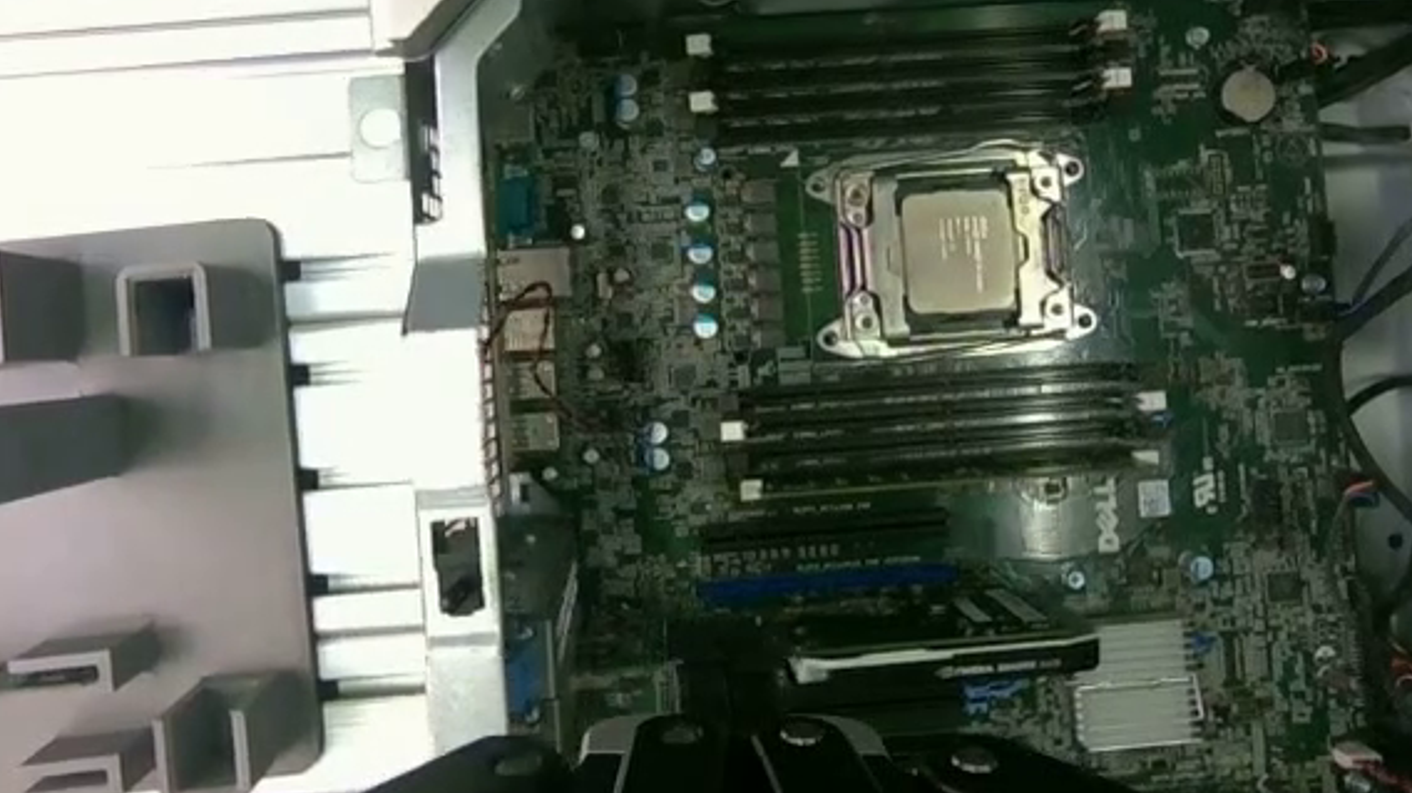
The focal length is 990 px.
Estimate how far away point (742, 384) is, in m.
0.355
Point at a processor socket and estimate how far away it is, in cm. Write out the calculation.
Pixel: (953, 239)
Endpoints: (842, 260), (1067, 242)
Size in pixels = sqrt((1067 - 842)**2 + (260 - 242)**2) = 226 px
Physical size ~ 8.2 cm
Depth = focal length * physical size / size in pixels = 990 * 8.2 / 226 = 35.9 cm
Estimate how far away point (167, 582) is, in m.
0.362
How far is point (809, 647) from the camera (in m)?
0.290
